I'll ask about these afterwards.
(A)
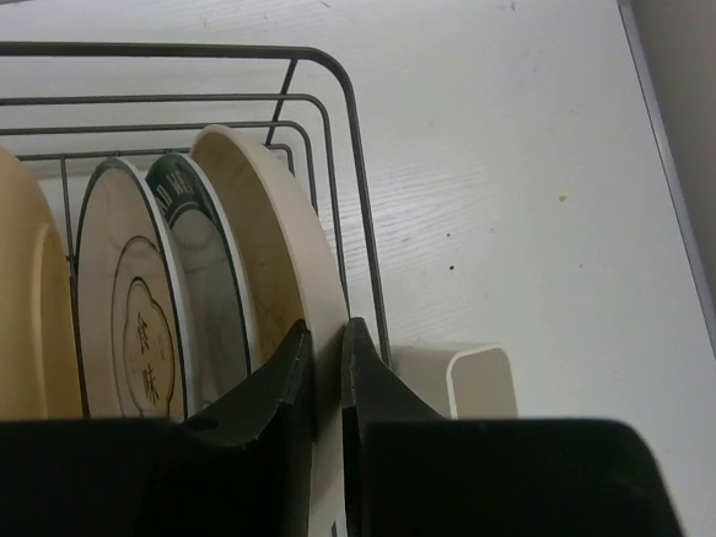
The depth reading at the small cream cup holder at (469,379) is twenty-three centimetres.
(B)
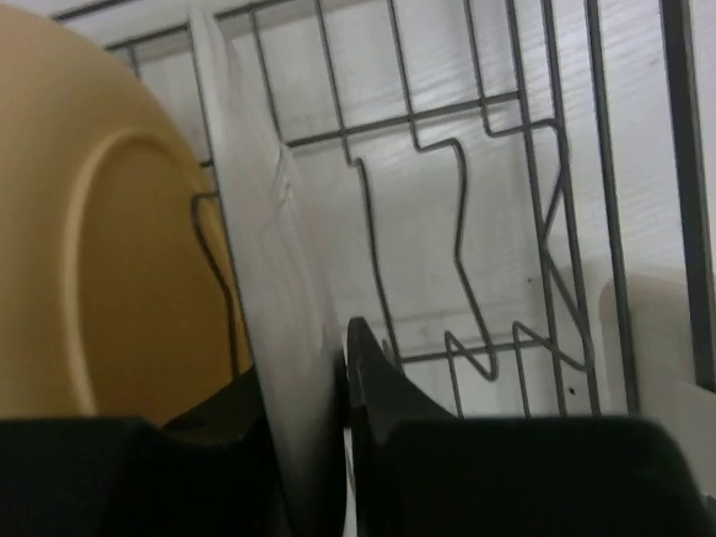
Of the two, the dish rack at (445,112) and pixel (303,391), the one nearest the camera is pixel (303,391).
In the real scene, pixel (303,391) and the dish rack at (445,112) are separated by seventeen centimetres, point to point.
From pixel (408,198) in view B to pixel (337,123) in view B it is five centimetres.
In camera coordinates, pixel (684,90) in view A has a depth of forty-one centimetres.
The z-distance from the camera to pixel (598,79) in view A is thirty-nine centimetres.
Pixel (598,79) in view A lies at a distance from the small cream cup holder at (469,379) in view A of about twenty-nine centimetres.
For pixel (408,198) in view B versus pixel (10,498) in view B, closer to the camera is pixel (10,498) in view B.
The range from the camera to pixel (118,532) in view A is three centimetres.
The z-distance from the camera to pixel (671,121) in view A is forty-two centimetres.
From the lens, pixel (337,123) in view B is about twenty-three centimetres away.
